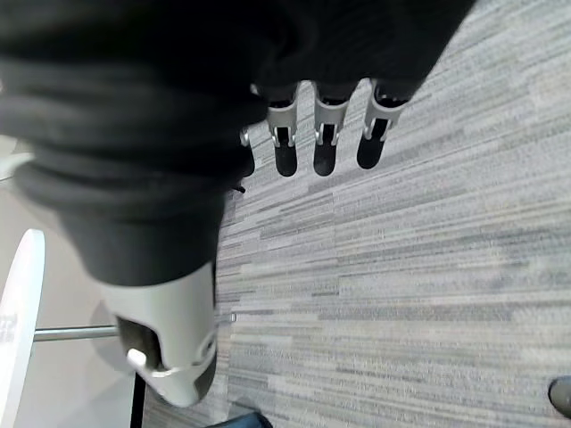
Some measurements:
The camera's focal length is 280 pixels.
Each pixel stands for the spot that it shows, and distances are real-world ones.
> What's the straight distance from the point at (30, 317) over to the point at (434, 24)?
76.6 cm.
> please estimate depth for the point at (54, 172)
4.9 cm.
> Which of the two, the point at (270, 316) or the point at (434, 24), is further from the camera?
The point at (270, 316).
